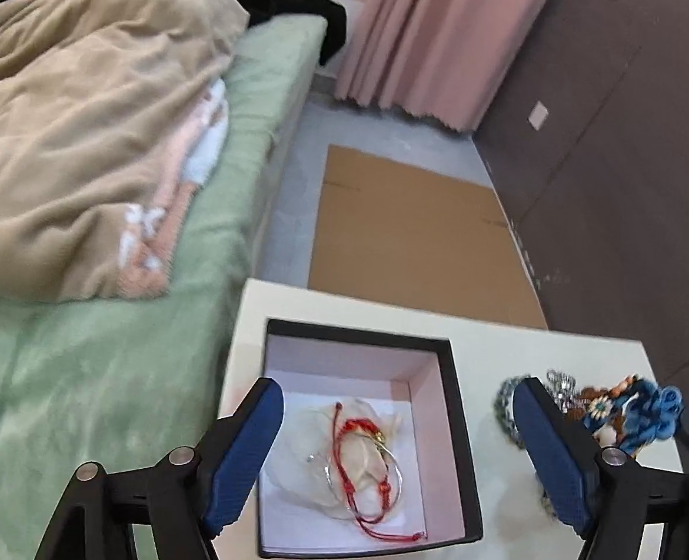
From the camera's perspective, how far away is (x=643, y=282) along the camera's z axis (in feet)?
2.03

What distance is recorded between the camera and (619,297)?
68.3cm

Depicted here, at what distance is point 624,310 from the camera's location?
2.173 ft

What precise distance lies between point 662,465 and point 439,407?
0.29 m

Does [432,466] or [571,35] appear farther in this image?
[571,35]

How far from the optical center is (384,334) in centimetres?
19.8

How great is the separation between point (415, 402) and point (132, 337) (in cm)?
19.5

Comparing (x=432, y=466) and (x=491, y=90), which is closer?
(x=432, y=466)

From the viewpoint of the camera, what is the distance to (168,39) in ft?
1.16

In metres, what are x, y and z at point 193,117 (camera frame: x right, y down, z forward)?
(-0.175, -0.180, 0.353)

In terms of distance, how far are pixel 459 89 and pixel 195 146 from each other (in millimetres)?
1397

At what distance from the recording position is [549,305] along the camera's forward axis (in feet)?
3.10

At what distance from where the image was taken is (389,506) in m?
0.18

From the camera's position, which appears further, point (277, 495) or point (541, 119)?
point (541, 119)

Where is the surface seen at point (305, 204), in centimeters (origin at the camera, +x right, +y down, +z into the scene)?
(-11.3, -21.4, 101.6)

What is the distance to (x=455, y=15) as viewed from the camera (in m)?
1.10

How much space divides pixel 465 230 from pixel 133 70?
3.402 ft

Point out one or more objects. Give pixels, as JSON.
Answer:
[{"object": "silver hoop bangle", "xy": [395, 469]}, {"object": "red cord bracelet", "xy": [355, 444]}]
